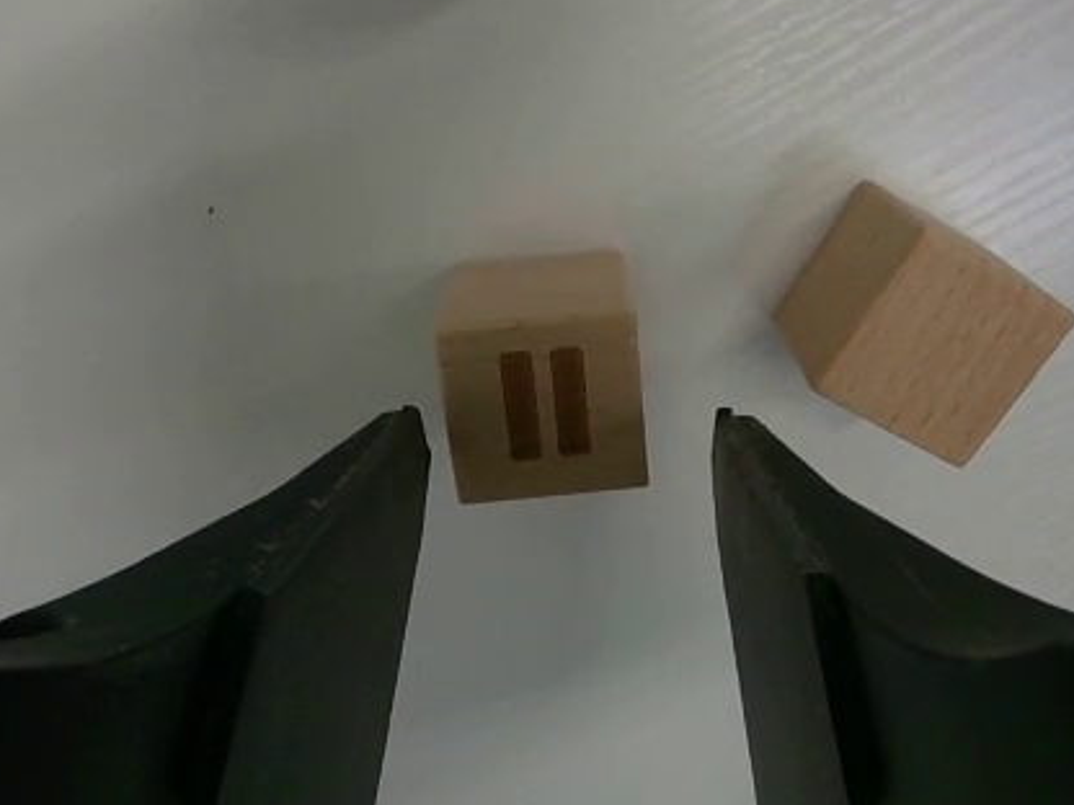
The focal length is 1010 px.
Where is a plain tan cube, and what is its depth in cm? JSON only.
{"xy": [922, 323], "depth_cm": 15.0}
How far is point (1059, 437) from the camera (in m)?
0.191
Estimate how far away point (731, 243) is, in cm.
17.4
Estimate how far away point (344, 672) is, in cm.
10.5
